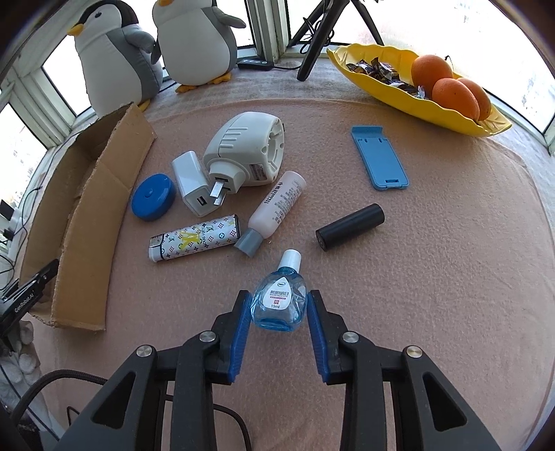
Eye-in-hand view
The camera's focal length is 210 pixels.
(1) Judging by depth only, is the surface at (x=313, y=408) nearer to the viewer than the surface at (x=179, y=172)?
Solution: yes
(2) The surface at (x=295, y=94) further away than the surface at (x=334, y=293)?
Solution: yes
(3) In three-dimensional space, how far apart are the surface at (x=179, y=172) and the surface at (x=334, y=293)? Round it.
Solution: The surface at (x=334, y=293) lies at a distance from the surface at (x=179, y=172) of about 15 centimeters.
